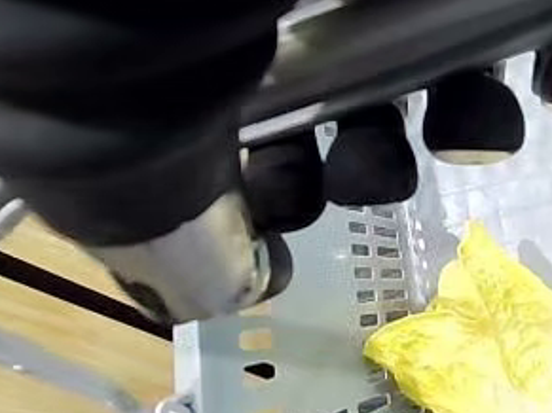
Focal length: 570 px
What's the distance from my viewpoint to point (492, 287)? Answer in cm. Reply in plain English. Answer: In this image, the depth of point (492, 287) is roughly 30.8 cm.
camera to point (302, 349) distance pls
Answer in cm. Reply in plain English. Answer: The camera sees point (302, 349) at a depth of 27.2 cm.
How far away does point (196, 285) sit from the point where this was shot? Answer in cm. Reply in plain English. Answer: The range from the camera to point (196, 285) is 9.3 cm.
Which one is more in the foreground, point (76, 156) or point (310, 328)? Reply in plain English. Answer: Between point (76, 156) and point (310, 328), the lens is nearest to point (76, 156).
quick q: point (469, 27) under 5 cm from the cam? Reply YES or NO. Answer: NO
